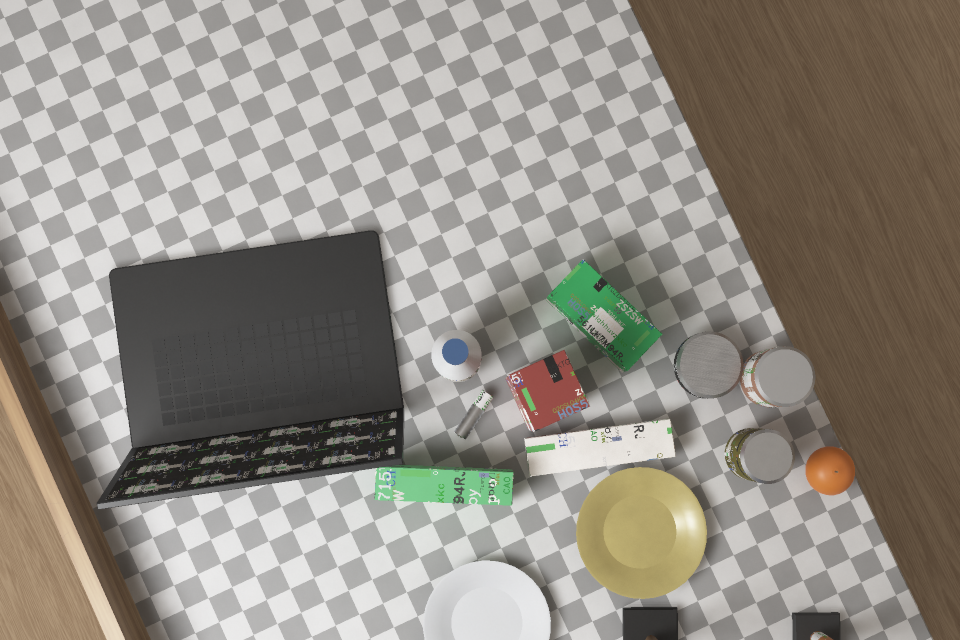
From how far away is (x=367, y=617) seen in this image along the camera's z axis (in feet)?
6.22

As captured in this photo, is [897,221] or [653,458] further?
[897,221]

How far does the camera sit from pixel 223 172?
1931 millimetres

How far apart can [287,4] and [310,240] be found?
31.3cm

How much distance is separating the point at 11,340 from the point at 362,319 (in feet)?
1.46

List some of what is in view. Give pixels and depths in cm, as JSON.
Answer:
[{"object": "battery", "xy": [473, 414], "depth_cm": 189.4}, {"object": "can", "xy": [760, 455], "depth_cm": 178.7}]

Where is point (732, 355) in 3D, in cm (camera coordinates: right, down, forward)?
(31.9, 4.5, 188.2)

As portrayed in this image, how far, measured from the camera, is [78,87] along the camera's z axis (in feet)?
6.36

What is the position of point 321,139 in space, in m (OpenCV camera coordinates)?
(-0.206, -0.235, 1.934)

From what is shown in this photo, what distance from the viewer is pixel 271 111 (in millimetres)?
1936

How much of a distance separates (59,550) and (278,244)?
92.8 centimetres

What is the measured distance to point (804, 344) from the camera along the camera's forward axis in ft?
8.45

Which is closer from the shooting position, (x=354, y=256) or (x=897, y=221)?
(x=354, y=256)

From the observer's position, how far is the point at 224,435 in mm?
1893

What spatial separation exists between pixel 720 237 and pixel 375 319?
45.8 cm

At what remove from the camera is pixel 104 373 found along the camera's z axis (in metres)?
1.92

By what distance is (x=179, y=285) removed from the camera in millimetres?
1910
